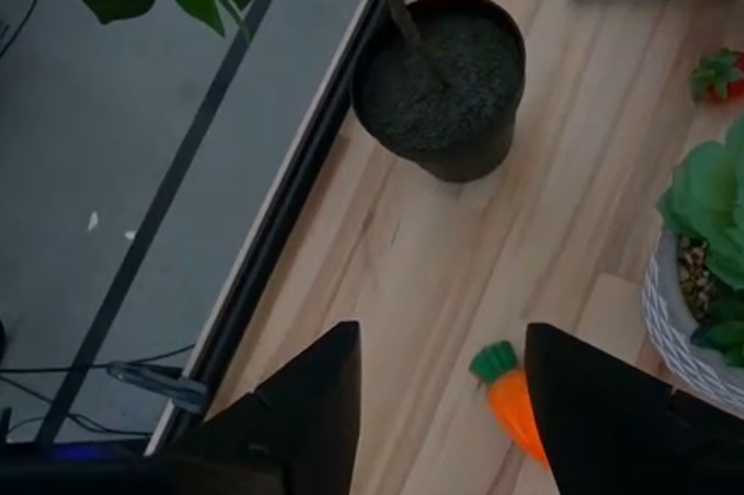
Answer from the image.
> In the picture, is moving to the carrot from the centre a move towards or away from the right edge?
towards
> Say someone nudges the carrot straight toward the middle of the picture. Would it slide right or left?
left
